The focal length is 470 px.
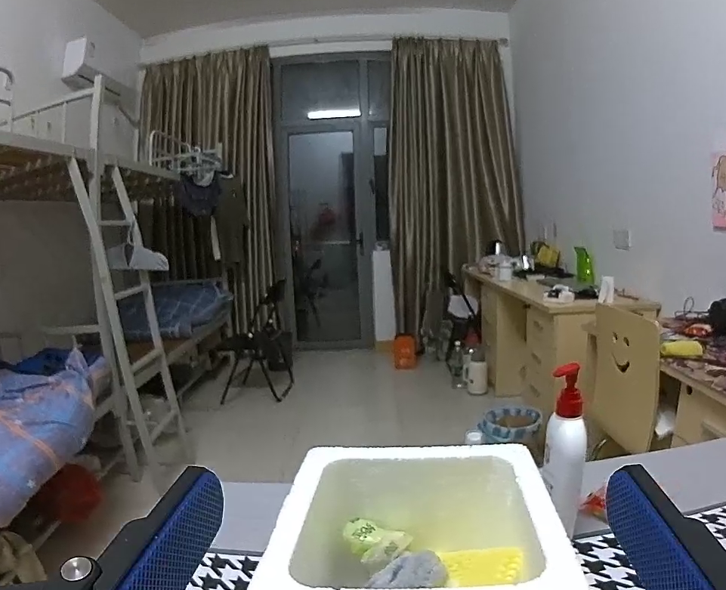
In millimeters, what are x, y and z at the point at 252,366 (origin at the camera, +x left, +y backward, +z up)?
(879, -3595, -549)

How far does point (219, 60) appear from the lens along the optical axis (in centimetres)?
367.9

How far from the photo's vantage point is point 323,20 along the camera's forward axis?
369.0 centimetres

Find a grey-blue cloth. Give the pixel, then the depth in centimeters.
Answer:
(408, 569), 28.8 centimeters

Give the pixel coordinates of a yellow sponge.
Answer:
[482, 565]

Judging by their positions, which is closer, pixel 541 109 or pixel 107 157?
pixel 107 157

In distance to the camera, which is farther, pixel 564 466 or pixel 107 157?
pixel 107 157

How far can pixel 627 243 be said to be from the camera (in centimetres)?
212.3

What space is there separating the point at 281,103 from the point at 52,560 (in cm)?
380.3

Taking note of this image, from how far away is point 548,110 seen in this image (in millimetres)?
3051

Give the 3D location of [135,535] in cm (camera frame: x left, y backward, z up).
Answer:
(4.8, -7.8, -4.8)

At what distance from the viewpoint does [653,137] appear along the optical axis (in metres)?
1.781

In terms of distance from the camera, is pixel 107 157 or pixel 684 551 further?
pixel 107 157

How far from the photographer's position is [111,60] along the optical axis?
321.0 cm

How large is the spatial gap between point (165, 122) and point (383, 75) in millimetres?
1994

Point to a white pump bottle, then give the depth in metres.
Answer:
[565,458], 0.399 metres

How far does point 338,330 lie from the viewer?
4162 millimetres

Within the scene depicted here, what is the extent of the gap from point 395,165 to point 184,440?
2.704m

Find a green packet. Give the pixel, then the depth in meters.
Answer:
[370, 537], 0.322 meters

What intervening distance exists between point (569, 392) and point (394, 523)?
0.211 metres

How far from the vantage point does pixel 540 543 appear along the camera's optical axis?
218 mm
